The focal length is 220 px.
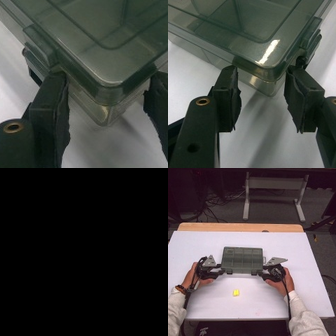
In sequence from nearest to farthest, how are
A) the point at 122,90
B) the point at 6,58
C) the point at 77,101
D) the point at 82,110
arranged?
1. the point at 122,90
2. the point at 77,101
3. the point at 82,110
4. the point at 6,58

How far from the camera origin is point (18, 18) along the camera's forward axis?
102 millimetres

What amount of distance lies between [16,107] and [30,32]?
0.057 meters

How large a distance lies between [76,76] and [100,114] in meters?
0.020

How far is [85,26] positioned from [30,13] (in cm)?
2.3

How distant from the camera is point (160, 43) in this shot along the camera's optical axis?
8.2cm

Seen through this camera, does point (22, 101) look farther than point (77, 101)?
Yes

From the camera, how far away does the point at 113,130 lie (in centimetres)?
12.2

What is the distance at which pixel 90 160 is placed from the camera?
114 mm

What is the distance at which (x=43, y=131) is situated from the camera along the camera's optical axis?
70 millimetres

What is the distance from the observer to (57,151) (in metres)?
0.072

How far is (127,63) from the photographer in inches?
3.02

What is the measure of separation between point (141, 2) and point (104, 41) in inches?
1.15

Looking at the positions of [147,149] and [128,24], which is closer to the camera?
[128,24]

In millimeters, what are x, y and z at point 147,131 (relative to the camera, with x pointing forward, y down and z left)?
(121, 25, -34)

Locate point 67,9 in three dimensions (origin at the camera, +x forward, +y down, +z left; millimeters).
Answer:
(91, -30, 7)

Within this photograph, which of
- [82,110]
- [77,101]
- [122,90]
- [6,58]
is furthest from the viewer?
[6,58]

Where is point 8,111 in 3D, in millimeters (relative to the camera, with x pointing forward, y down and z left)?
(128, 16, 42)

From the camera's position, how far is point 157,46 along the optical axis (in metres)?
0.081

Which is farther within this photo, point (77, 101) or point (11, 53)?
point (11, 53)

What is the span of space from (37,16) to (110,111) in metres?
0.047

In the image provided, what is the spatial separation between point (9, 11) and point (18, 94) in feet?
0.158

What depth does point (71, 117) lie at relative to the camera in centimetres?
12.4
